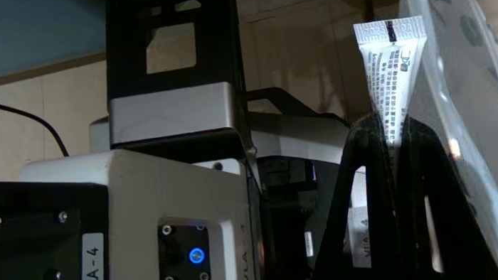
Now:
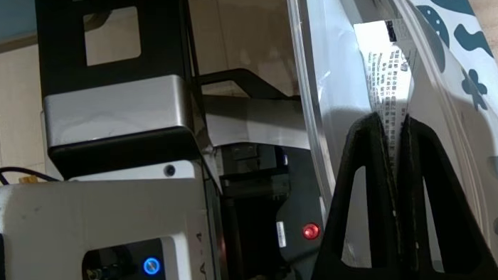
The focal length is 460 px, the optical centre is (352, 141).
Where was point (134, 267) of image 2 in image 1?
[181, 257]
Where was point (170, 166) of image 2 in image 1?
[218, 163]
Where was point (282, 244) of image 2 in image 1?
[310, 254]
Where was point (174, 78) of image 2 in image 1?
[225, 85]
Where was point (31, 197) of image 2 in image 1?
[126, 162]
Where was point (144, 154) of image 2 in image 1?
[194, 153]
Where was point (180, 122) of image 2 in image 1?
[229, 124]
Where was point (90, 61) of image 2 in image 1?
[150, 70]
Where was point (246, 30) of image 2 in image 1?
[278, 55]
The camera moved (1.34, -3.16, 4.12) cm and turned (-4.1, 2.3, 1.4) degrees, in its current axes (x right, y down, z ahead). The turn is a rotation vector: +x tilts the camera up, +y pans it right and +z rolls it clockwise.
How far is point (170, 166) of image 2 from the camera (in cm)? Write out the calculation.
Same point in image 1: (218, 163)
Lens distortion: small
Without the rotation = (218, 163) rotated by (4.1, -2.3, -1.4) degrees = (198, 134)
Shift in y = 134 - 166 = -32 px
Pixels from centre = 134 - 141 = -7 px
Depth = (focal length * move down - pixels from centre * move ahead) / shift = (460 * (-3.16) - (-7) * 4.12) / (-32) = (-1453.6 - (-28.84)) / (-32) = -1424.76 / (-32) = 44.5 cm
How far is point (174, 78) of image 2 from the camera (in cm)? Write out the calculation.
Same point in image 1: (225, 85)
Lens distortion: small
Without the rotation = (225, 85) rotated by (4.1, -2.3, -1.4) degrees = (202, 54)
Shift in x = 202 - 174 = 28 px
Pixels from centre = 202 - 352 = -150 px
Depth = (focal length * move right - pixels from centre * move ahead) / shift = (460 * 1.34 - (-150) * 4.12) / 28 = (616.4 - (-618)) / 28 = 1234.4 / 28 = 44.1 cm
